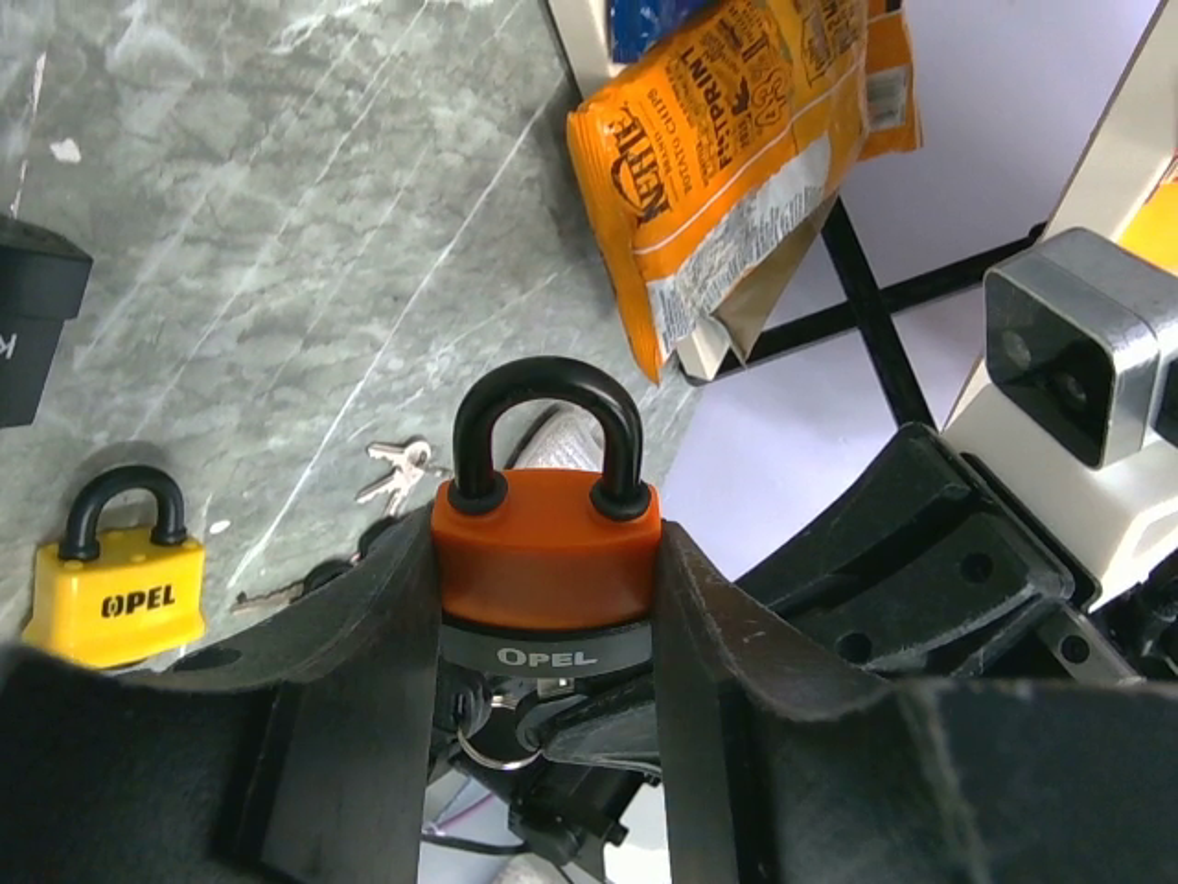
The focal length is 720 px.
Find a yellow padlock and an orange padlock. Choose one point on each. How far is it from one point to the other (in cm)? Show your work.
Yellow padlock: at (116, 593), depth ~ 22.1 cm
Orange padlock: at (545, 551), depth ~ 12.6 cm
Offset across the image ~ 14.1 cm
Depth offset = 22.1 - 12.6 = 9.5 cm
Distance = sqrt(offset across the image**2 + depth offset**2) = sqrt(14.1**2 + 9.5**2) = 17.0 cm
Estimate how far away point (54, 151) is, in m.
0.179
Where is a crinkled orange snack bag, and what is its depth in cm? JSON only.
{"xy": [718, 139], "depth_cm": 34.5}
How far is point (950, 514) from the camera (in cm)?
17.8
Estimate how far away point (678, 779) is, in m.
0.106
